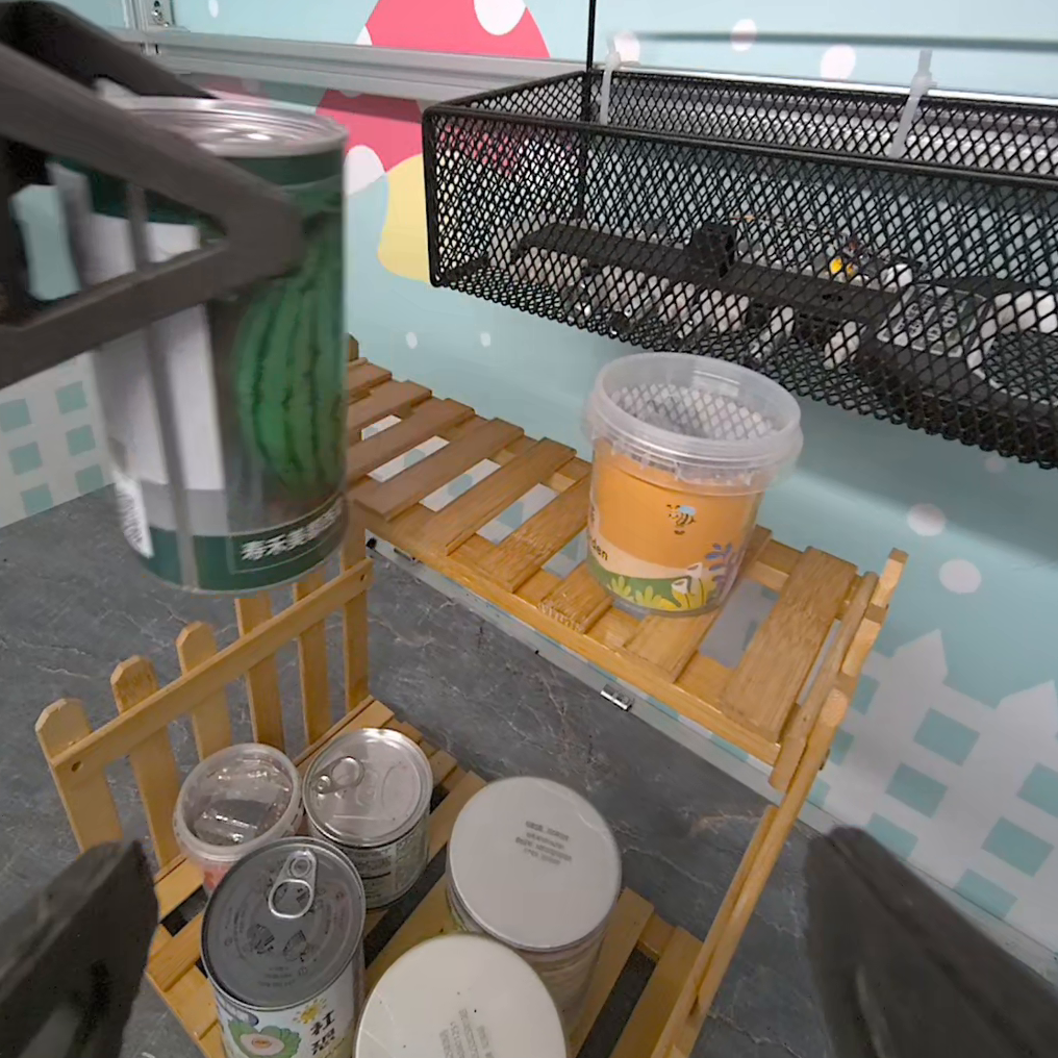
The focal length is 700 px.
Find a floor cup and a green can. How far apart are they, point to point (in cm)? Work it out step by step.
Floor cup: pixel (695, 430), depth ≈ 22.6 cm
Green can: pixel (223, 387), depth ≈ 18.3 cm
Offset across the image ≈ 13.7 cm
Depth offset = 22.6 - 18.3 = 4.3 cm
Straight-line distance = sqrt(offset across the image^2 + depth offset^2) = sqrt(13.7^2 + 4.3^2) = 14.4 cm
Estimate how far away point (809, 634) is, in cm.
24.2
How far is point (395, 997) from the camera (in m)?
0.29
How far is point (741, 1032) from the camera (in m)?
0.40
